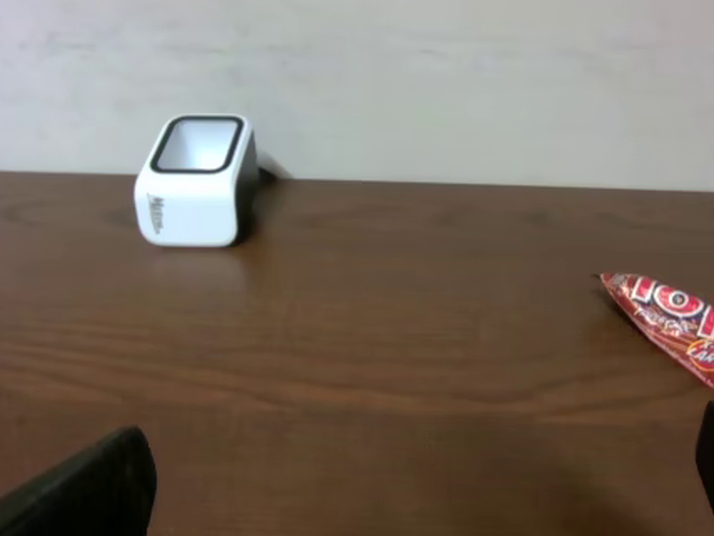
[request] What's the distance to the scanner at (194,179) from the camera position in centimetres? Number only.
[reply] 47.9
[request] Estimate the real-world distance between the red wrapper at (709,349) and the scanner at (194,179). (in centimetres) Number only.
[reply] 41.6
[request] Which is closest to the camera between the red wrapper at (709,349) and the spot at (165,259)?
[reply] red wrapper at (709,349)
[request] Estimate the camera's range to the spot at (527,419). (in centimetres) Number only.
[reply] 31.0
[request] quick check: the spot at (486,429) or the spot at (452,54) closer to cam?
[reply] spot at (486,429)
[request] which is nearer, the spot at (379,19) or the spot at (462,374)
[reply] spot at (462,374)
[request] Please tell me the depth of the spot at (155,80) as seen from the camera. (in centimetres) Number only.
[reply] 57.5
